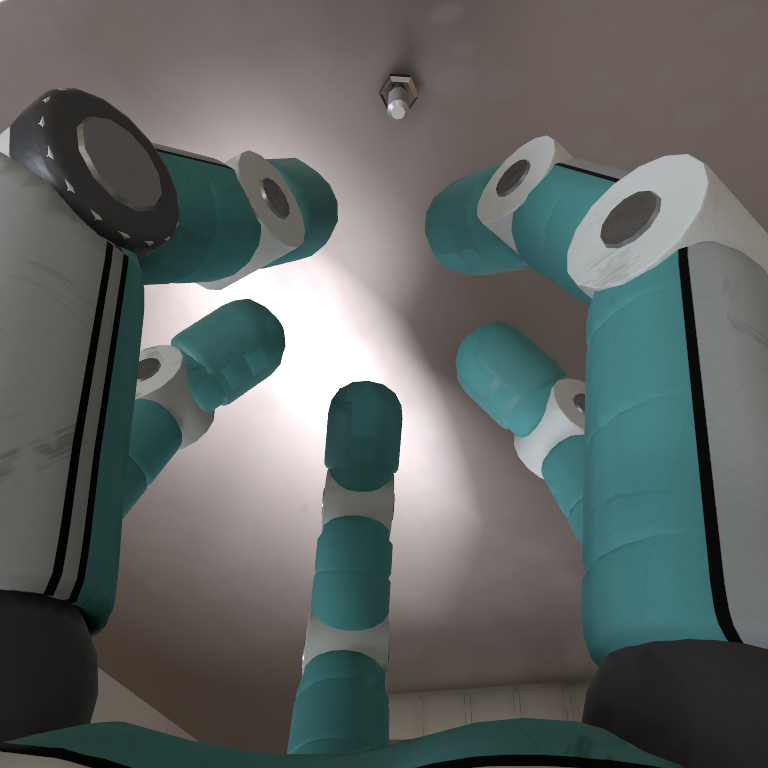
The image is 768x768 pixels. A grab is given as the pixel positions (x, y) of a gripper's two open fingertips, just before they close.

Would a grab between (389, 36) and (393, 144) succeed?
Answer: Yes

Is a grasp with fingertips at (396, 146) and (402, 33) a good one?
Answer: Yes

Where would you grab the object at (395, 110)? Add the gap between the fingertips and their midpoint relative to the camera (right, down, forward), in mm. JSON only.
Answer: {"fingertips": [[398, 133], [401, 48]], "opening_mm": 31, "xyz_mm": [6, -109, 248]}

